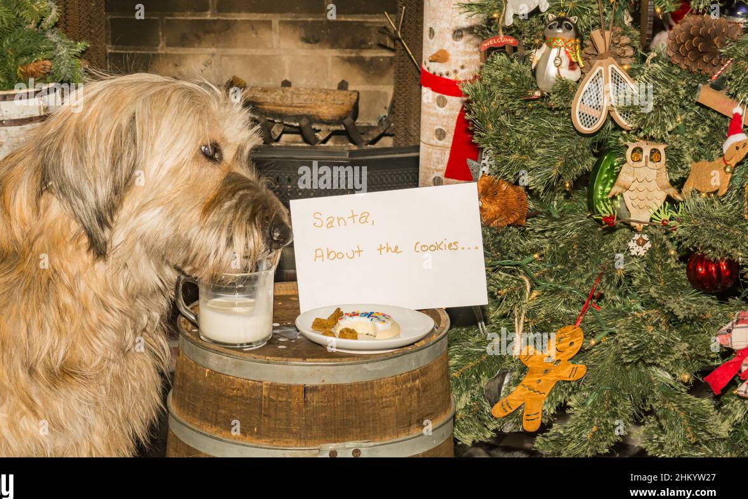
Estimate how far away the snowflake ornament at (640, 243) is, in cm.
278.3
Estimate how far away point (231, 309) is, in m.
2.174
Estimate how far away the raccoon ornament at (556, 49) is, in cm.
274.2
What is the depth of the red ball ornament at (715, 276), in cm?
259.8
